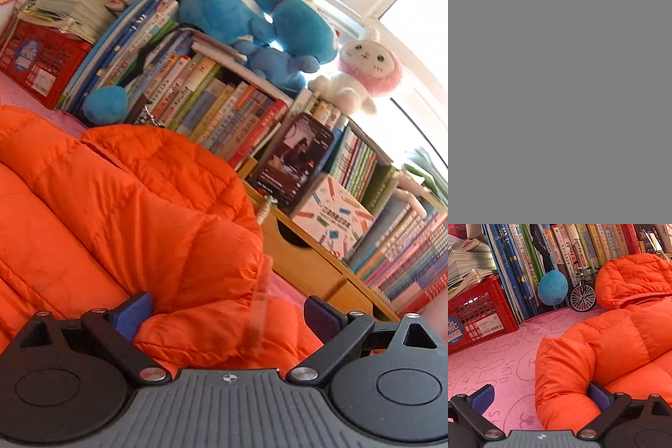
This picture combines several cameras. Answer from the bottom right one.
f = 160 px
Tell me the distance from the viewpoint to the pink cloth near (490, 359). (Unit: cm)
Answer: I'd say 29.7 cm.
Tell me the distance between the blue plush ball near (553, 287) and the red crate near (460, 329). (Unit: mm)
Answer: About 255 mm apart.
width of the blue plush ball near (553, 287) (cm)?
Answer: It measures about 6.4 cm.
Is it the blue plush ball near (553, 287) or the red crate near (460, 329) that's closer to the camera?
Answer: The blue plush ball is in front.
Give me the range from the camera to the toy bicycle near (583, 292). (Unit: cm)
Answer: Around 33.7 cm.
